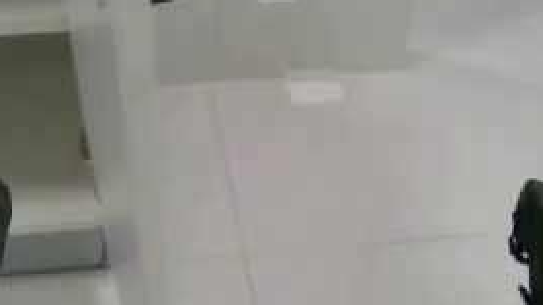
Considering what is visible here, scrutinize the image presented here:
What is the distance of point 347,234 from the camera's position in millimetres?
1065

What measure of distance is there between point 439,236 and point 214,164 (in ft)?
1.303

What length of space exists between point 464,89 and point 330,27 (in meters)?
0.302

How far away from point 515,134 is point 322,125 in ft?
1.195

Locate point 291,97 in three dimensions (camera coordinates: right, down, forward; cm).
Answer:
(3.8, -10.6, 134.3)

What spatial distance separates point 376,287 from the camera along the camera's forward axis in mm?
983

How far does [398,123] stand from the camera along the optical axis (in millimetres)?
1299

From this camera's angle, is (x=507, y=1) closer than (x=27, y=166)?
No

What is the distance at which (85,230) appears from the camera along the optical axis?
945 millimetres

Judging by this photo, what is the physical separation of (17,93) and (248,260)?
0.463m

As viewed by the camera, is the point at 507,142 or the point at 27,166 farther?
the point at 507,142

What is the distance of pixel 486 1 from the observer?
5.655ft

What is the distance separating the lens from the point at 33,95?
3.483 feet

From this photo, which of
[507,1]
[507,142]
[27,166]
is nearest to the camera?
[27,166]

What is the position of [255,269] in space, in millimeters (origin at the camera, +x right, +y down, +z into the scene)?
(-26, 178, 994)

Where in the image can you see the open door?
(115, 156)

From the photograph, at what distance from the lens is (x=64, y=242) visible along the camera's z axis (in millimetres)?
942

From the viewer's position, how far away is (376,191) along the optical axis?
1147mm
